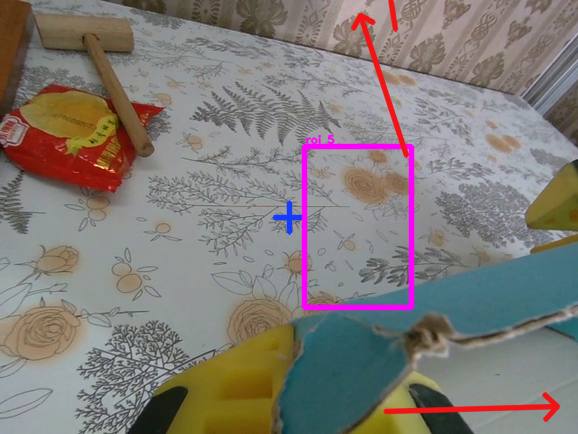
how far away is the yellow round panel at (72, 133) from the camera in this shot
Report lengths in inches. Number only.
8.5
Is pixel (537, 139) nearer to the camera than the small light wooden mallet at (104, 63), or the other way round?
small light wooden mallet at (104, 63)
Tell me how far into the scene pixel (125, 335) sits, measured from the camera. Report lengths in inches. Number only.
6.9
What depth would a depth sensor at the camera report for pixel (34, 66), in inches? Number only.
11.1
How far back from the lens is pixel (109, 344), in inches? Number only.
6.7
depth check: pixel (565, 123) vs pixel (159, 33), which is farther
pixel (565, 123)
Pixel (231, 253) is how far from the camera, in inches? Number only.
8.9
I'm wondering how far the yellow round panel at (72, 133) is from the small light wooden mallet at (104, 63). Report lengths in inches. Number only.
3.8
